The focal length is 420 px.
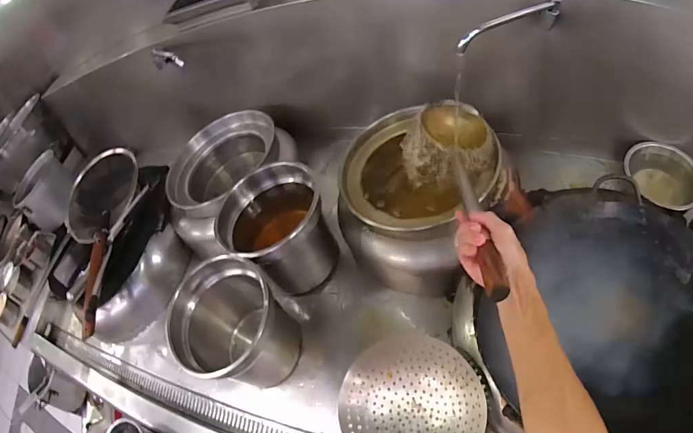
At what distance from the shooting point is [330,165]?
1.17 meters

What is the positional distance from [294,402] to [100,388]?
22.15 inches

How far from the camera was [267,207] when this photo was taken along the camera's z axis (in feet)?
3.07

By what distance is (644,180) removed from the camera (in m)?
0.79

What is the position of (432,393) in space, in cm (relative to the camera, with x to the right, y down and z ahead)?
(14.4, 31.3, 68.5)

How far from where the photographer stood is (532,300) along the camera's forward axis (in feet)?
1.43

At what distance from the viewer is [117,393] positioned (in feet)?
2.87

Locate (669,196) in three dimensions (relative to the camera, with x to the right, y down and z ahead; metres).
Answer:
(0.728, -0.077, 0.759)

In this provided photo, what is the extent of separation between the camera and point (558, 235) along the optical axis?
26.33 inches

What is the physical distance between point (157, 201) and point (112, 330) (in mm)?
386

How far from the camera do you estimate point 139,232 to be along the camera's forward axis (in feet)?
3.38

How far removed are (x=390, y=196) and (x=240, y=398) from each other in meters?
0.54

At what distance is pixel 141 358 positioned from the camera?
3.261 feet

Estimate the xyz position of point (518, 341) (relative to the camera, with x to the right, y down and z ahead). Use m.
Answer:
(0.184, 0.135, 0.412)

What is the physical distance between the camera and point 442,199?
2.494 ft
